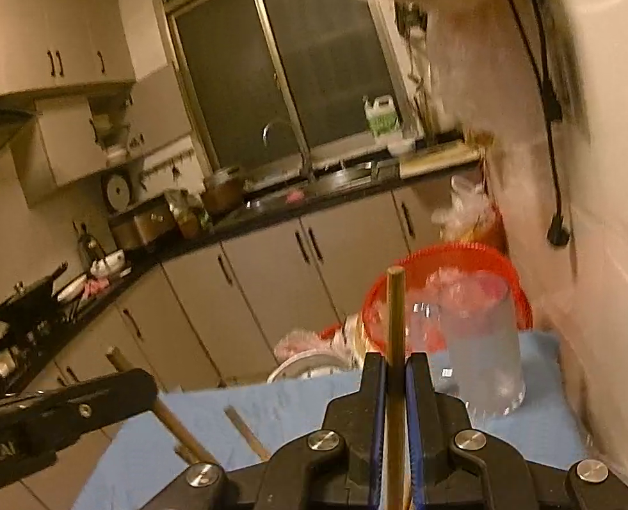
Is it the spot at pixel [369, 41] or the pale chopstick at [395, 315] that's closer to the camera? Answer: The pale chopstick at [395, 315].
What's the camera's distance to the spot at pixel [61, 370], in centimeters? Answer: About 106.9 cm.
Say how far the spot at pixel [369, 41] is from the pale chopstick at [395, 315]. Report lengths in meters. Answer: About 2.004 m.
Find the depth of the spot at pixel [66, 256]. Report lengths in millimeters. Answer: About 1740 mm.
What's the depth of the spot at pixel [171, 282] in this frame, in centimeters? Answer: About 175.0 cm.
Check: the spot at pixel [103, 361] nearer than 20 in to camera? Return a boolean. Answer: False
